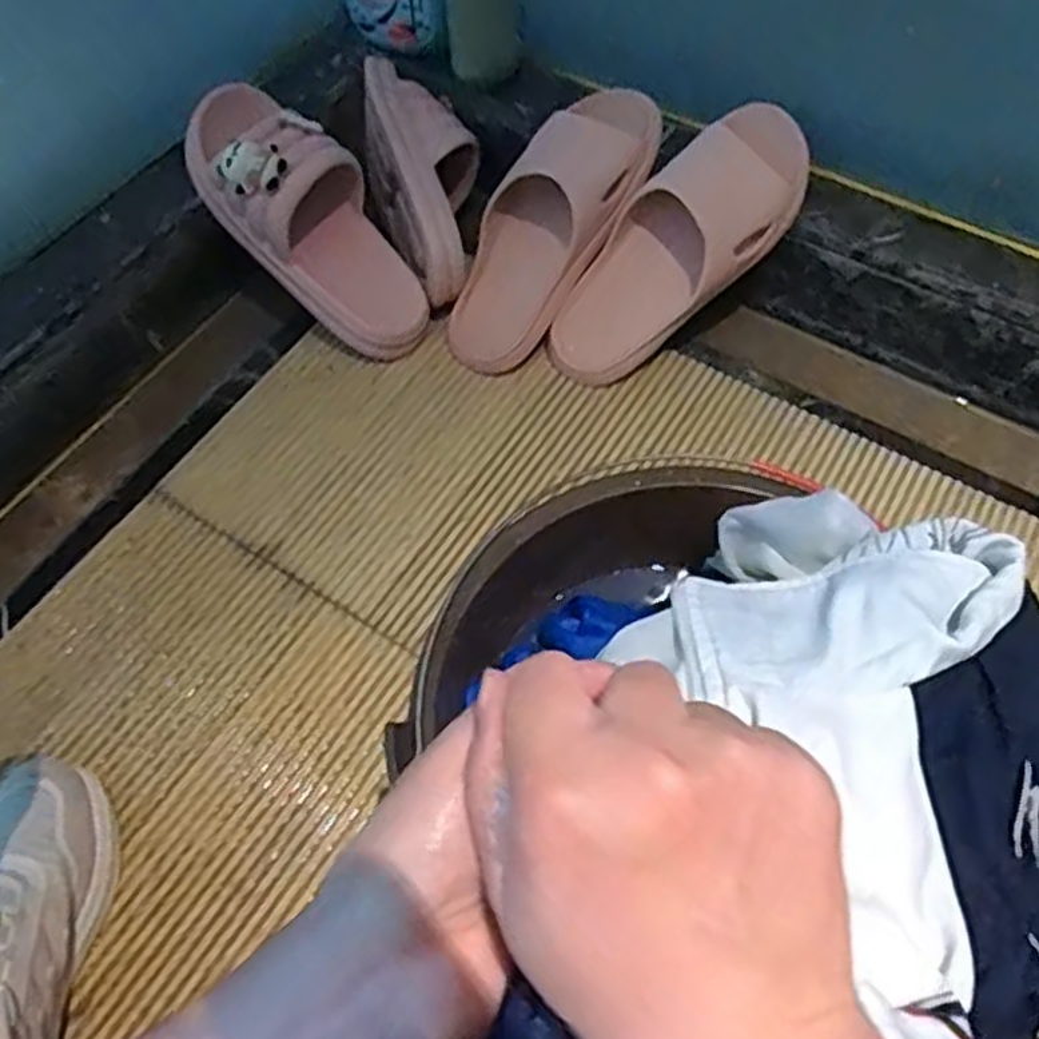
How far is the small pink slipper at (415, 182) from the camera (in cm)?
75.8
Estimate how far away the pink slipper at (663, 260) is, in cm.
68.9
